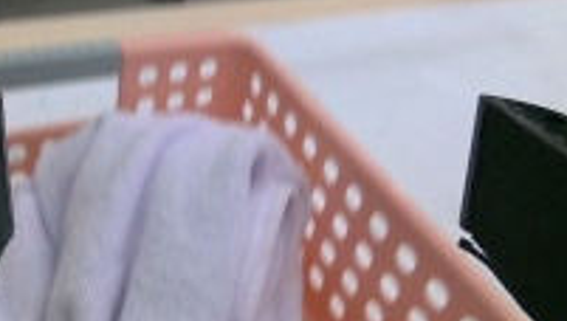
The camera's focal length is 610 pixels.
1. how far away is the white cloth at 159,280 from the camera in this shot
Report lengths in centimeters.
17.0
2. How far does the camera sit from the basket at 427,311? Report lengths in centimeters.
21.8
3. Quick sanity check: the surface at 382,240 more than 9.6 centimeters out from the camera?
yes
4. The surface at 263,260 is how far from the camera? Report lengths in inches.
7.2
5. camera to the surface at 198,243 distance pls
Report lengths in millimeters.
176
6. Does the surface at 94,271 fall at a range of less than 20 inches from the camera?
yes
